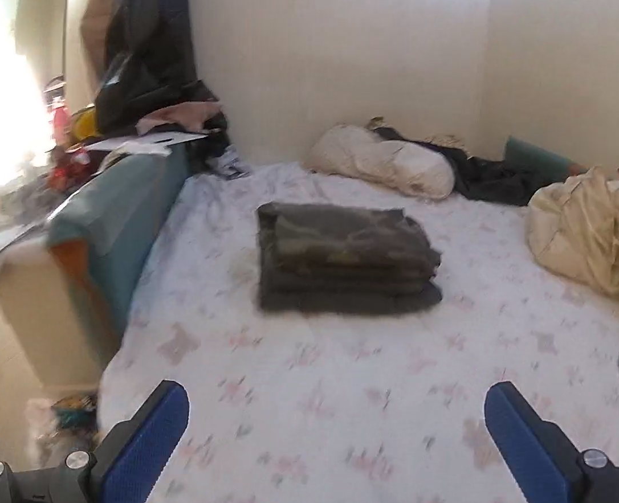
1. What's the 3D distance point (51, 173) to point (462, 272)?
977 millimetres
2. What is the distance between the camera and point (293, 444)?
352 millimetres
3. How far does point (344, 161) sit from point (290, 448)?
1148 millimetres
